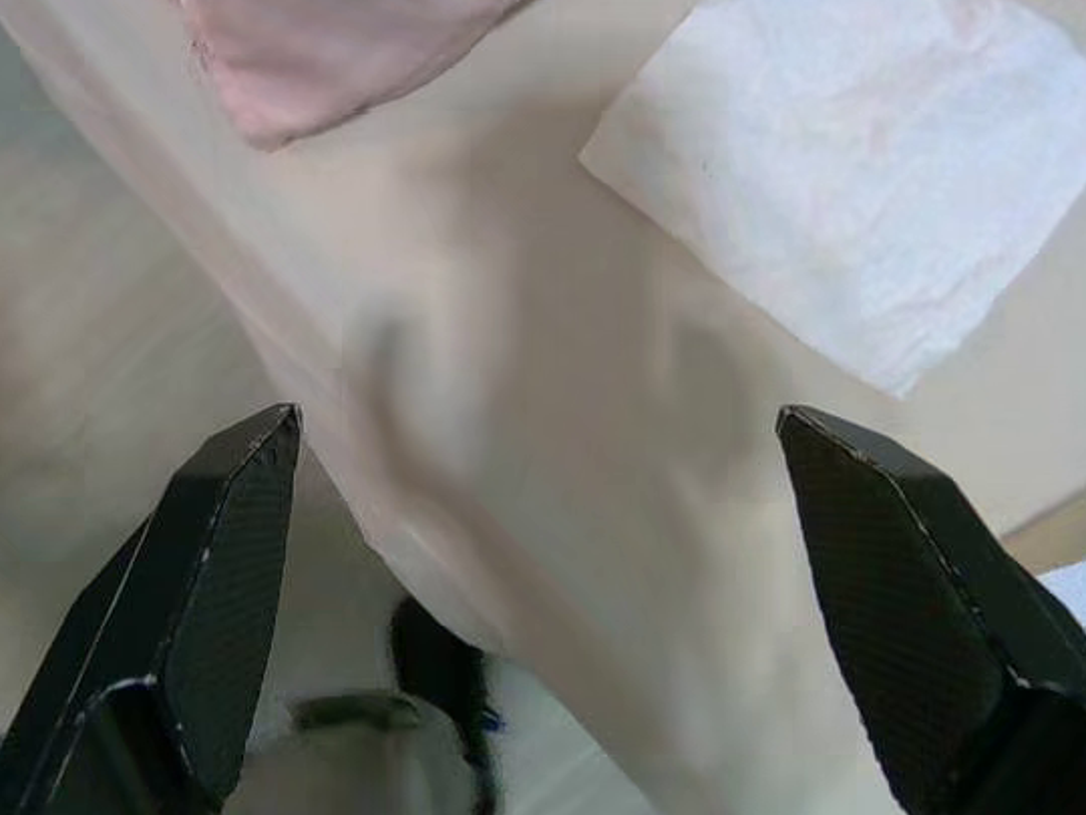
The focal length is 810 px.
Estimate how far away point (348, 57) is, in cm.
18.7
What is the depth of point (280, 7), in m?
0.19
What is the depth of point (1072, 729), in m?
0.06
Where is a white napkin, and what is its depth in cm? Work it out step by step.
Location: (861, 133)
Endpoints: (705, 3), (1025, 263)
Apparent size = √((1025 - 705)² + (263 - 3)²) = 412 px
Actual size ≈ 9.9 cm
Distance = focal length × actual size / apparent size = 810 × 9.9 / 412 = 19.5 cm
